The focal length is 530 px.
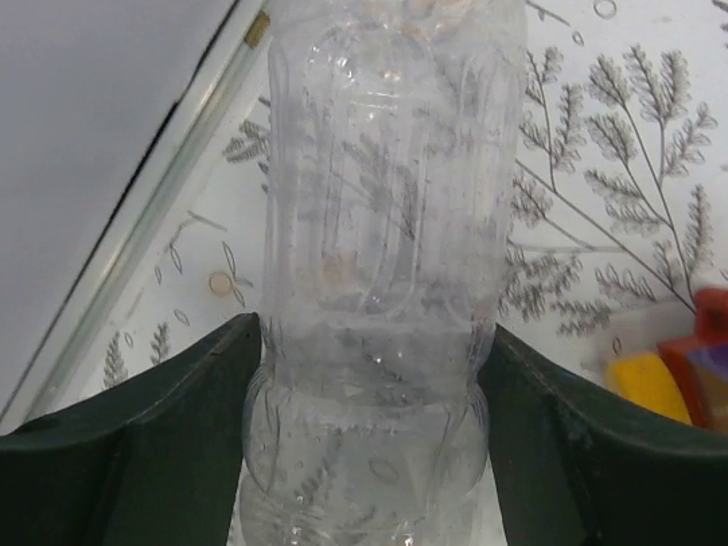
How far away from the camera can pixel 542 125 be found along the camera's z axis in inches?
6.32

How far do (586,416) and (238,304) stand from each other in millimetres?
128

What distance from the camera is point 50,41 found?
0.164m

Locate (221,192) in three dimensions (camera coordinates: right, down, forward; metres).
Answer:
(-0.049, -0.028, 0.183)

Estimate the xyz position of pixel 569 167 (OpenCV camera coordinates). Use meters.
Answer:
(0.063, -0.032, 0.159)

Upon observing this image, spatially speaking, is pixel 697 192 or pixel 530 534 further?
pixel 697 192

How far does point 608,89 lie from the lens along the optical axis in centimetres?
15.6

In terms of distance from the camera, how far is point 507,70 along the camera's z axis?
154 mm

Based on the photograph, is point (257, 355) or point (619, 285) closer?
point (257, 355)

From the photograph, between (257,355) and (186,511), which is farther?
(257,355)

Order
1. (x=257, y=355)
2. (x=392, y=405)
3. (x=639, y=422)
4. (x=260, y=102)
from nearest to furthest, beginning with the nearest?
1. (x=639, y=422)
2. (x=257, y=355)
3. (x=392, y=405)
4. (x=260, y=102)

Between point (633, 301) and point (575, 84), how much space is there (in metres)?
0.068

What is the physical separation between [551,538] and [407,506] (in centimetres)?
9.6

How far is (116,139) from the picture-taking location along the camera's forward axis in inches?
8.27

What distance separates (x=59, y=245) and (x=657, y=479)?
232mm

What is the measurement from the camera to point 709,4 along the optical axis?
150 millimetres

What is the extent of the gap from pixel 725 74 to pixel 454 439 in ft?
0.434

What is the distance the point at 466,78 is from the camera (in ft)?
0.480

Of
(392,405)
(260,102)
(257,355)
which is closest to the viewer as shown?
(257,355)

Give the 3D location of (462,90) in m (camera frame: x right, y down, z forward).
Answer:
(0.028, -0.051, 0.147)

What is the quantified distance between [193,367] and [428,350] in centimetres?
6.7

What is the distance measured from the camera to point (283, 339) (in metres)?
0.148

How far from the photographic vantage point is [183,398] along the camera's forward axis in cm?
9.0
